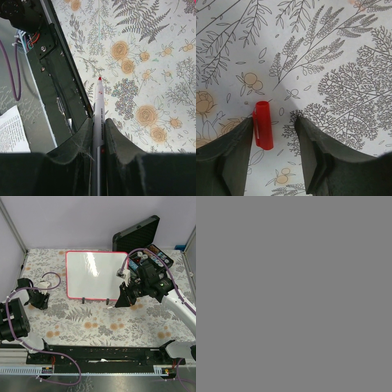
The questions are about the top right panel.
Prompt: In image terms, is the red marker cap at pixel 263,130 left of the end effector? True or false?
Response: true

